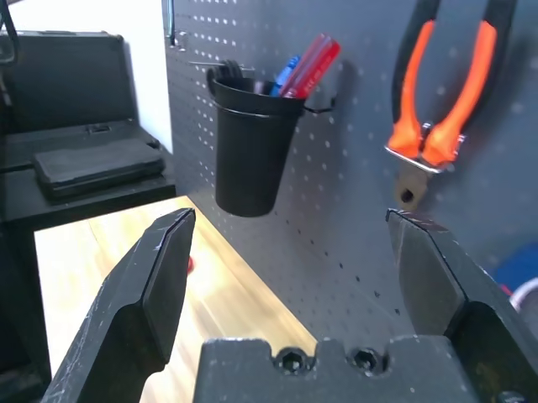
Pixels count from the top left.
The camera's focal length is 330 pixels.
If the pliers at (429,147) were picked up and set down at the black cup at (256,125), which way would it have moved across the image: left or right? Left.
Can you tell me if the black cup at (256,125) is narrow enough for a gripper that opens to 10 cm? Yes.
